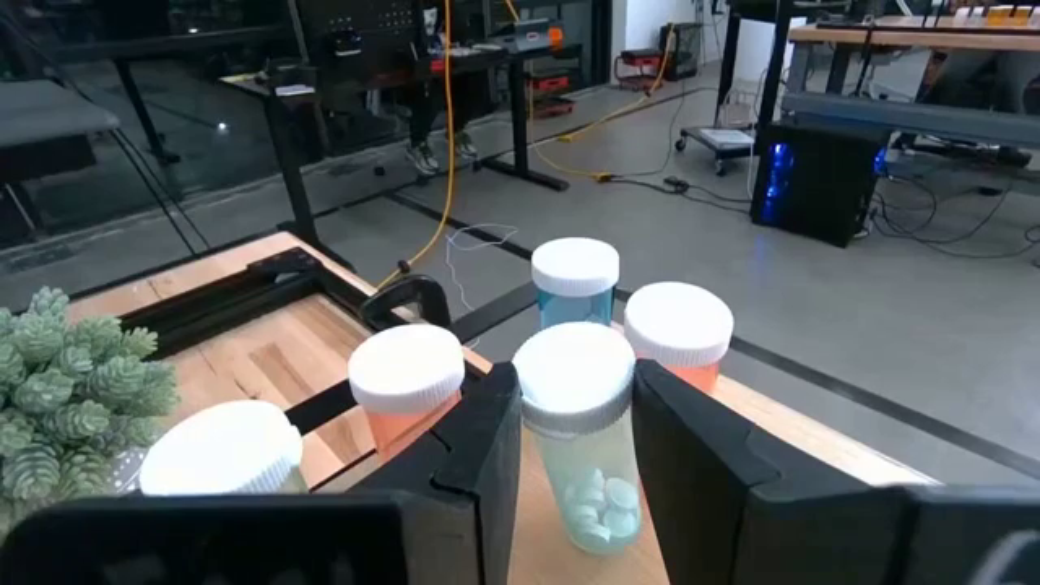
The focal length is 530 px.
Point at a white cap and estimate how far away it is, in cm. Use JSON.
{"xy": [229, 452], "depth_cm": 10.2}
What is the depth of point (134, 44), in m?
2.820
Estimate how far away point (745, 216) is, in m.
2.600
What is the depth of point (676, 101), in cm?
453.4
